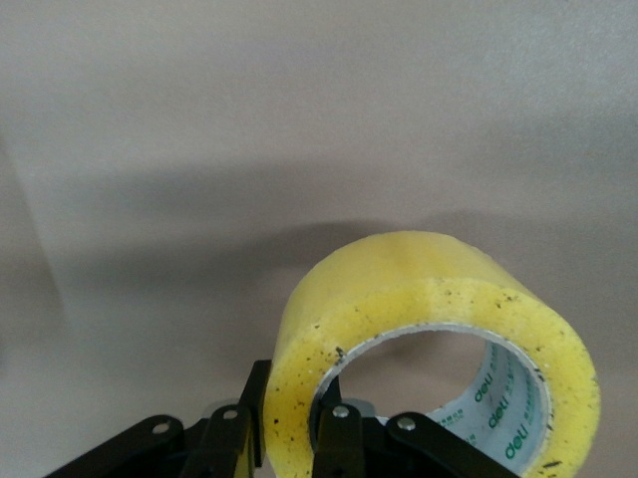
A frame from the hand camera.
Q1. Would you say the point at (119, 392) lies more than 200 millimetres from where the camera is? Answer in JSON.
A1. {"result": true}

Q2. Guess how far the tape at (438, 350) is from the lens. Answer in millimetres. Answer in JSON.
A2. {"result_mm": 249}

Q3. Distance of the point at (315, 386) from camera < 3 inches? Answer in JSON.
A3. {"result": false}

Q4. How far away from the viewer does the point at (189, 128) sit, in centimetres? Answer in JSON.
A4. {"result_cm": 23.9}

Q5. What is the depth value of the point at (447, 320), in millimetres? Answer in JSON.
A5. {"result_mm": 112}

